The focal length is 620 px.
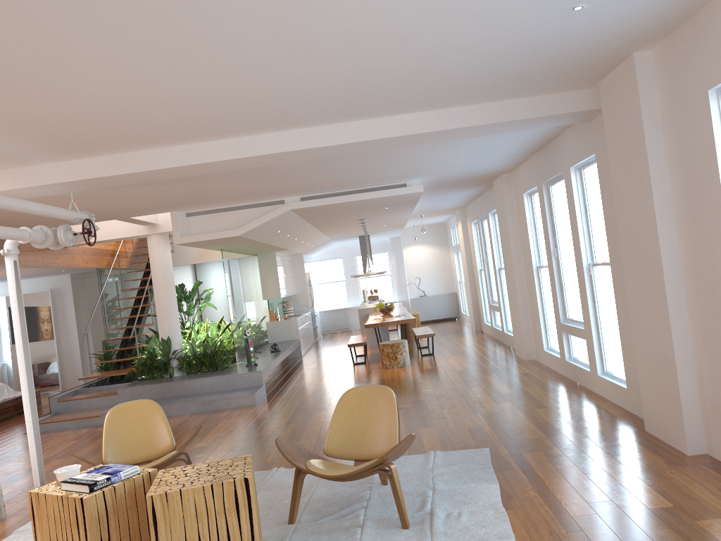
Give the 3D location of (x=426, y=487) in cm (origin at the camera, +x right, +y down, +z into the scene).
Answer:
(45, 149, 430)

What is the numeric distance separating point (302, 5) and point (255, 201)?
18.5ft

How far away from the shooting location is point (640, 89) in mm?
4305

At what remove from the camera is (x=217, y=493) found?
10.9 ft

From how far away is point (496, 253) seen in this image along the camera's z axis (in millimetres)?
11064

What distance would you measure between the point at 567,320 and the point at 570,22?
443 cm

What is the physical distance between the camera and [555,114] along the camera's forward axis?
5150mm

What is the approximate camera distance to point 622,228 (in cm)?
489

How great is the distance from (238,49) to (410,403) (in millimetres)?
4794

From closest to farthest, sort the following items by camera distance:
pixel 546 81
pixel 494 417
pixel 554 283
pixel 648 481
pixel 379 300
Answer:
pixel 648 481 → pixel 546 81 → pixel 494 417 → pixel 554 283 → pixel 379 300

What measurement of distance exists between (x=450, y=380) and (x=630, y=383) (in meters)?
3.05

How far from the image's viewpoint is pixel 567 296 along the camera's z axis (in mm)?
7293

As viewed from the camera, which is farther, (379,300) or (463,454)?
(379,300)

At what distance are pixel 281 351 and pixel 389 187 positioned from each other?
407 cm

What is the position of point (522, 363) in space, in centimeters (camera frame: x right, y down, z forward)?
(228, 131, 878)

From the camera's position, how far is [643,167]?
4392 mm

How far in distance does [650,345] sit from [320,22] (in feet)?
11.0

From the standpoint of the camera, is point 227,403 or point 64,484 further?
point 227,403

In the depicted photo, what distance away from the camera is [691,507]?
347 cm

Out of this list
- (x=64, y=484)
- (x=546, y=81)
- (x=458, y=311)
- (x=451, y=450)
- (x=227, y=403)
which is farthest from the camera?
(x=458, y=311)

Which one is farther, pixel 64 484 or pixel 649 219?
pixel 649 219

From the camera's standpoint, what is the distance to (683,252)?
4.24m

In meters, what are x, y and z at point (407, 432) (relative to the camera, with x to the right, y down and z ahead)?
(0.44, 1.52, 5.86)
